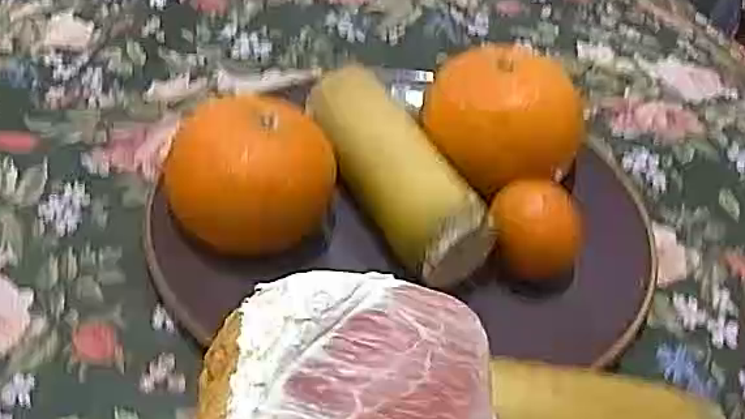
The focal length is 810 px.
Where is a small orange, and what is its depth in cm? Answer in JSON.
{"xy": [251, 165], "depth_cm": 27.2}
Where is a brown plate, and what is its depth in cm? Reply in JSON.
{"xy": [577, 324], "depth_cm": 28.2}
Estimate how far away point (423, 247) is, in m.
0.277
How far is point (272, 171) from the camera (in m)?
0.273
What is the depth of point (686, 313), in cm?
29.1
